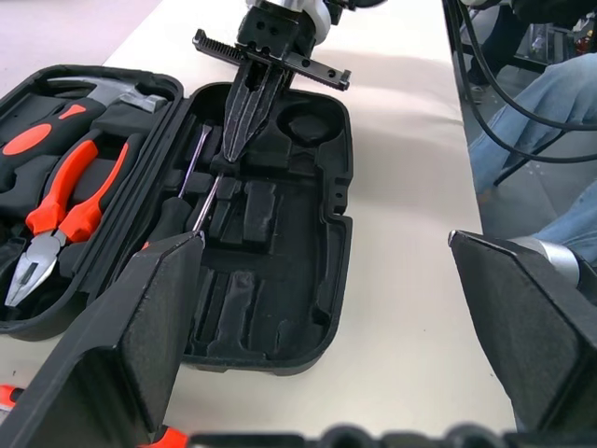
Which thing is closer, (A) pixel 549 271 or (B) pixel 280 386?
(A) pixel 549 271

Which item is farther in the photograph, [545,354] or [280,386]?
[280,386]

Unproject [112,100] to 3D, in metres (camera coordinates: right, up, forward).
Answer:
(-0.163, 0.109, 0.320)

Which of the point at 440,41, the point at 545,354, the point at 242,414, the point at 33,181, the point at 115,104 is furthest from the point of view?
the point at 440,41

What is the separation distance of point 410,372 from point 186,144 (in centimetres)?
22.9

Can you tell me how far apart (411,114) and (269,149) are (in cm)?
16.3

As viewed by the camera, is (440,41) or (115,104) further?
(440,41)

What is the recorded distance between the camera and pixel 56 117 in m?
0.292

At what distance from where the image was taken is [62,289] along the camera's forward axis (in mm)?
218

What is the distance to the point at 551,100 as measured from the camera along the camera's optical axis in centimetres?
86.1

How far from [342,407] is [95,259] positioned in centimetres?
16.5

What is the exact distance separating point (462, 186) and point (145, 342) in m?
0.295

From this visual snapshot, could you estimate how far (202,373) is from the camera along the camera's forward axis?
0.206 m

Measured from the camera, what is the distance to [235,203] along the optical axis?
25.8 centimetres

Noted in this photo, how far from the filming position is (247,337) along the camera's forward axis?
8.02 inches

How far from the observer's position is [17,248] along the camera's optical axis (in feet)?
0.738

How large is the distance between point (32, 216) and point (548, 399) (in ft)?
0.901

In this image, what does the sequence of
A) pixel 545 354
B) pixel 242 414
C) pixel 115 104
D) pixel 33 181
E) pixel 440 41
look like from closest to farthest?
1. pixel 545 354
2. pixel 242 414
3. pixel 33 181
4. pixel 115 104
5. pixel 440 41

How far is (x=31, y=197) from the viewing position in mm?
247

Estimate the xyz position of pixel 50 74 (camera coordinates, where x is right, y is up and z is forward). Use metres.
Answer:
(-0.225, 0.137, 0.332)

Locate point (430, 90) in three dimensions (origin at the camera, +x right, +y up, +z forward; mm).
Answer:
(143, 145, 394)

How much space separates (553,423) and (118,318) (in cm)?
7.8

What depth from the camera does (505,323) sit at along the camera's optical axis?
7.7 centimetres
